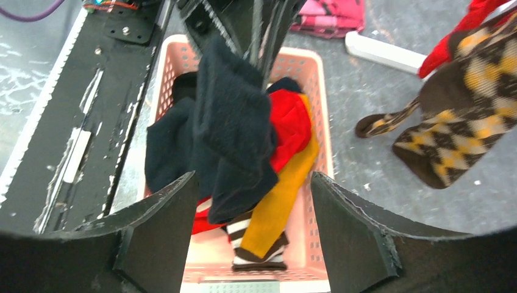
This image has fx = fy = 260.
(1) How much do the fingers need to go left or right to get in line with the sock at pixel (466, 100)?
A. left by 0.199 meters
B. right by 0.199 meters
Solution: B
